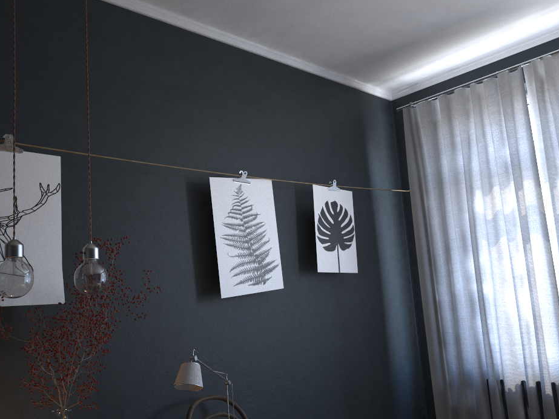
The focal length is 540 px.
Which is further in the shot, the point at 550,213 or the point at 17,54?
the point at 550,213

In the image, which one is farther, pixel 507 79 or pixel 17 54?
pixel 507 79

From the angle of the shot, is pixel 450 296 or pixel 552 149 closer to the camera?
pixel 552 149

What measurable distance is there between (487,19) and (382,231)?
1620 mm

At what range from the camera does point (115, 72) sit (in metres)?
2.74

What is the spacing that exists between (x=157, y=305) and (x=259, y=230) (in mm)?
748

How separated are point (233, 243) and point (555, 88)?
2231mm

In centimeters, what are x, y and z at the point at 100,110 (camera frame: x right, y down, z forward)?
(-88, -48, 264)

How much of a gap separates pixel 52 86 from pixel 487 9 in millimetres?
2502

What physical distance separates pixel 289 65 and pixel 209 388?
2.16 m

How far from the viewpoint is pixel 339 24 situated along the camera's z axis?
3293 millimetres

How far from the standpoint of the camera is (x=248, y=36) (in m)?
3.35

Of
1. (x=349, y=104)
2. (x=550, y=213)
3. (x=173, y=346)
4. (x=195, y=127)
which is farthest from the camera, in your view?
(x=349, y=104)

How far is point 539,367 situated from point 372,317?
110cm

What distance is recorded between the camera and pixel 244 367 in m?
2.98

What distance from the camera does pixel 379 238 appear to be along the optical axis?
4062 mm

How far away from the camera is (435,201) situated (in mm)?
3931

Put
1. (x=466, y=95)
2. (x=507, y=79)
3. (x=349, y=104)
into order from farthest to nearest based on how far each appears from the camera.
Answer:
(x=349, y=104) > (x=466, y=95) > (x=507, y=79)

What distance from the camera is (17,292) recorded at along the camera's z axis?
157 centimetres

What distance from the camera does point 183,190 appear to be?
9.51ft

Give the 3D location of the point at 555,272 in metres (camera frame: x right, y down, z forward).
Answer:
(1.70, 0.39, 3.31)

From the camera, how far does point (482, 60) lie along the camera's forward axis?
3927mm

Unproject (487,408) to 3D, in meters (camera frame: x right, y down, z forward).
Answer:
(1.40, 1.34, 3.59)
